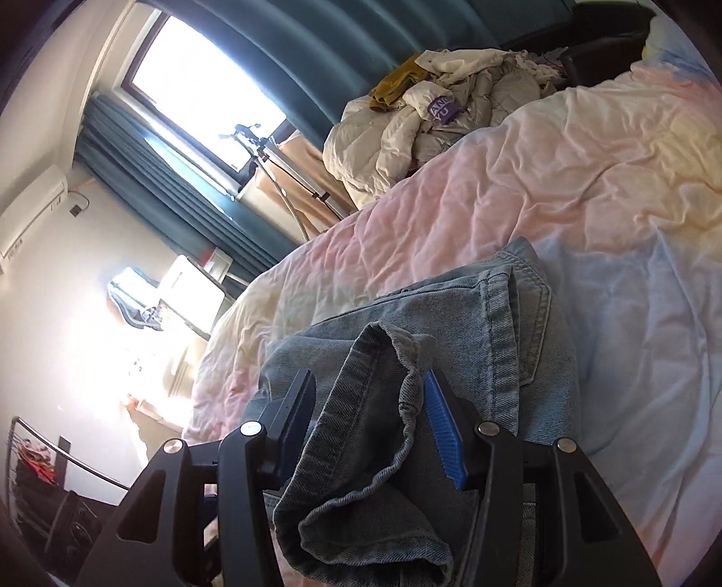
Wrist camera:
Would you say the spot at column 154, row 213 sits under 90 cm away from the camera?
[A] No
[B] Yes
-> A
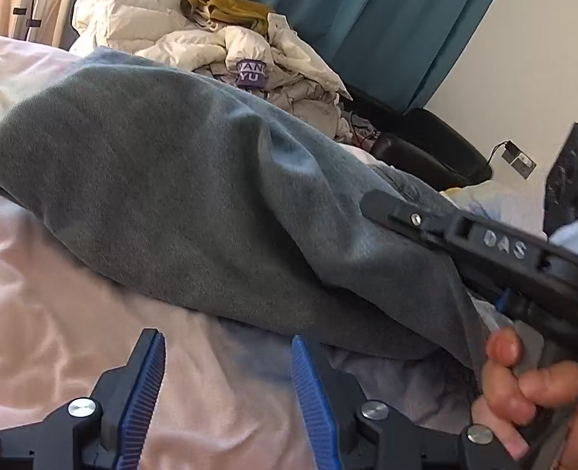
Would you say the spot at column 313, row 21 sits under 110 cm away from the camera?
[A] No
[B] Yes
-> A
